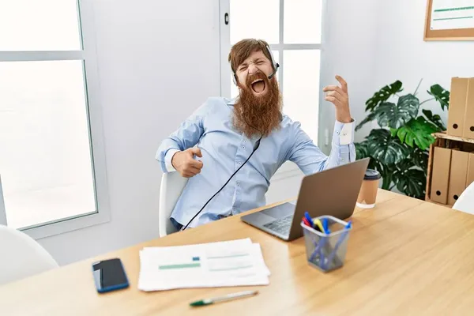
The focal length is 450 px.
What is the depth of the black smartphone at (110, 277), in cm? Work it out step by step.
Opposite edges: (93, 279), (126, 272)
True span parallel to the image plane ~ 7.6 cm
Apparent span = sqrt((126 - 93)**2 + (279 - 272)**2) = 34 px
Distance = focal length * true span / apparent span = 450 * 7.6 / 34 = 100.6 cm
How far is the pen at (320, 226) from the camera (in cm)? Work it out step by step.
Opposite edges: (314, 219), (324, 232)
True span parallel to the image plane ~ 4.1 cm
Apparent span = sqrt((324 - 314)**2 + (232 - 219)**2) = 16 px
Distance = focal length * true span / apparent span = 450 * 4.1 / 16 = 115.3 cm
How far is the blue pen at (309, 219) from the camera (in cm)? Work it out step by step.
Opposite edges: (305, 212), (313, 227)
True span parallel to the image plane ~ 4.6 cm
Apparent span = sqrt((313 - 305)**2 + (227 - 212)**2) = 17 px
Distance = focal length * true span / apparent span = 450 * 4.6 / 17 = 121.8 cm
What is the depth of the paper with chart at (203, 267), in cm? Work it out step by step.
Opposite edges: (139, 268), (264, 261)
True span parallel to the image plane ~ 30.4 cm
Apparent span = sqrt((264 - 139)**2 + (268 - 261)**2) = 125 px
Distance = focal length * true span / apparent span = 450 * 30.4 / 125 = 109.4 cm
